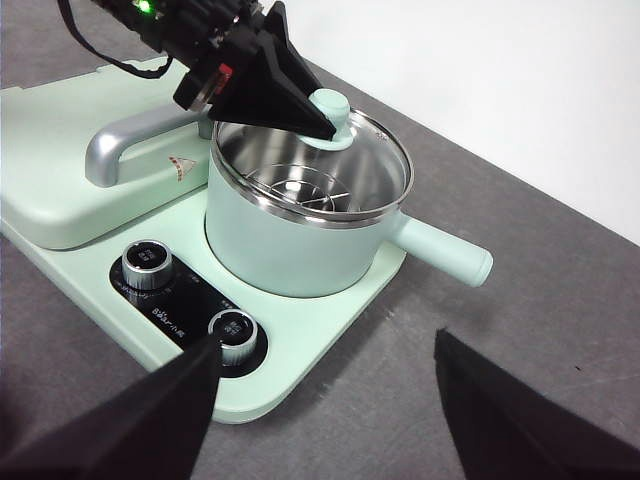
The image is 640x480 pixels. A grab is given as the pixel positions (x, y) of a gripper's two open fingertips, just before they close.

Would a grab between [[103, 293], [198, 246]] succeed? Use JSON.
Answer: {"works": false, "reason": "blocked"}

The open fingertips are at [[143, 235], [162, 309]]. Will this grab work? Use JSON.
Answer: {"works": true}

